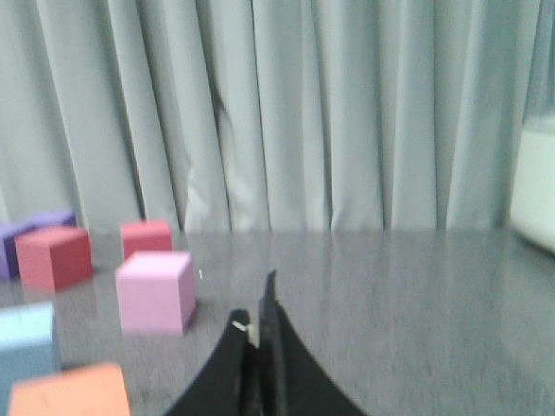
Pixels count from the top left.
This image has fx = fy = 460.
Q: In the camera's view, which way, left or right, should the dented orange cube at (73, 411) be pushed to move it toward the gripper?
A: right
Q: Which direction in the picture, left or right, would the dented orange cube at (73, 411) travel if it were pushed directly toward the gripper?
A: right
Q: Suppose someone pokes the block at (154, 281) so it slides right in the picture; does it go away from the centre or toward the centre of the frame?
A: toward the centre
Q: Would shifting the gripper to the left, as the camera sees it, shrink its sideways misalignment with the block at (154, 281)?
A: yes
